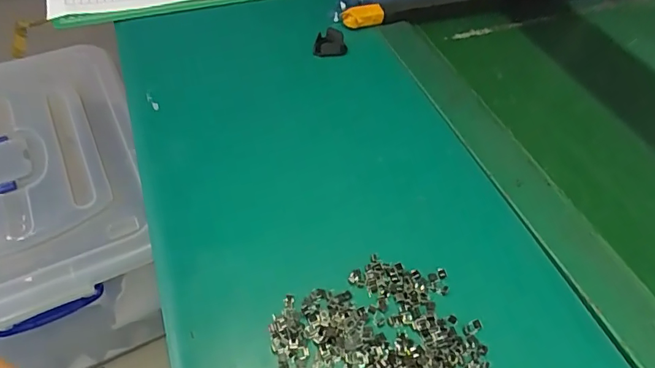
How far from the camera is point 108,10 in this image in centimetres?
59.2

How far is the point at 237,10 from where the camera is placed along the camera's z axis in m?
0.615

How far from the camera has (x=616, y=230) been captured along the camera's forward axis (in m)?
0.418

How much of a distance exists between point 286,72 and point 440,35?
0.689 feet

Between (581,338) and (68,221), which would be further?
(68,221)

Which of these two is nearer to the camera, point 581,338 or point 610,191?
point 581,338

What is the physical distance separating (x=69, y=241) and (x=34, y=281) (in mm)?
81

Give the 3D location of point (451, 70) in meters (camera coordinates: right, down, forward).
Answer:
(0.149, -0.136, 0.558)

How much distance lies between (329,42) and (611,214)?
1.138 feet

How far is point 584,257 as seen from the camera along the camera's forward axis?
38.5cm

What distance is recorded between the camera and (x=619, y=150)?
0.480 metres

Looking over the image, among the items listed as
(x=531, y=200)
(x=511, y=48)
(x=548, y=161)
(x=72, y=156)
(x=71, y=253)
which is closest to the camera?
(x=531, y=200)

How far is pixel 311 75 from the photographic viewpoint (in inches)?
21.38

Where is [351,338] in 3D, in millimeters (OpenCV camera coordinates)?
(17, 109, 327)

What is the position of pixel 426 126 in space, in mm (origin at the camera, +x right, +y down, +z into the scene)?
(90, -52, 422)

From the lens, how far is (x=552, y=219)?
408 millimetres

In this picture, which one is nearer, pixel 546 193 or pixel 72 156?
pixel 546 193

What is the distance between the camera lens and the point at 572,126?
502mm

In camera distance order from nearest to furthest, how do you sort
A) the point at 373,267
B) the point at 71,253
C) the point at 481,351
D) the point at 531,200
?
the point at 481,351 < the point at 373,267 < the point at 531,200 < the point at 71,253

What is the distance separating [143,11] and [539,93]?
49.0 centimetres

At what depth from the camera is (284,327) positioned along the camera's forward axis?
328 millimetres

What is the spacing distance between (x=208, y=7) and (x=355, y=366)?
487 mm

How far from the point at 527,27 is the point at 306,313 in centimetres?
50.3
